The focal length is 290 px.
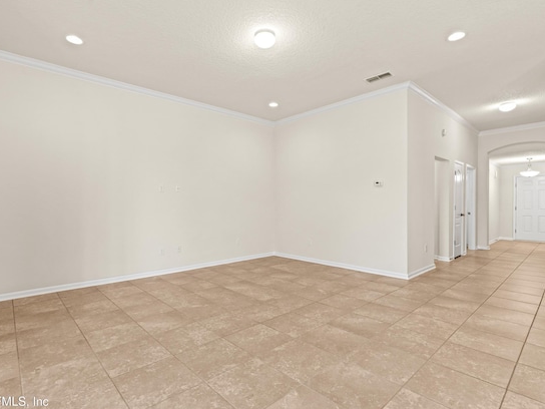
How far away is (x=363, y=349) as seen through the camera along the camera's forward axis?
2.48 m

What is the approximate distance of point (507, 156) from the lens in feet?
32.0

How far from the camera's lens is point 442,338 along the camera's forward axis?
2.72m

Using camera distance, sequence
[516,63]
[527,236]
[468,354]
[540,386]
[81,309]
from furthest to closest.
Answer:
[527,236]
[516,63]
[81,309]
[468,354]
[540,386]

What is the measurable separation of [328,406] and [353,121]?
4.69m

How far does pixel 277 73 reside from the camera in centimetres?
428

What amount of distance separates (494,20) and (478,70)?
1.34 m

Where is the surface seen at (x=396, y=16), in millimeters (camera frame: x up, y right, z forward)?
(1878, 1230, 3013)

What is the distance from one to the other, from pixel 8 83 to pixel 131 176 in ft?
6.06

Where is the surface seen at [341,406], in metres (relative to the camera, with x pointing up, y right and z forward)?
(-1.21, 0.41, 1.77)

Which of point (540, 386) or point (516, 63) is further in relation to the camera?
point (516, 63)

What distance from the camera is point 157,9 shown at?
9.19 ft

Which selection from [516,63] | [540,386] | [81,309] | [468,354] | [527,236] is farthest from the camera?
[527,236]

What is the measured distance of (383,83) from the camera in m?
4.69

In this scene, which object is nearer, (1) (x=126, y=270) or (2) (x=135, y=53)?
(2) (x=135, y=53)

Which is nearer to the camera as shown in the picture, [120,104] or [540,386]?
[540,386]

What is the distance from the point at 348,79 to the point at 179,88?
268 cm

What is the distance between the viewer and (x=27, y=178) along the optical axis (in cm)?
366

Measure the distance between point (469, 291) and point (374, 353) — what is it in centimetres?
261

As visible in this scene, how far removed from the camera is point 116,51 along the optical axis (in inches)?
139

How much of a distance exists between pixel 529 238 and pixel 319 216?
9011 millimetres

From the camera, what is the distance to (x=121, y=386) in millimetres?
1897

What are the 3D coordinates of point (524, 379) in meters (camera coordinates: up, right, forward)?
(-1.21, 1.74, 2.11)
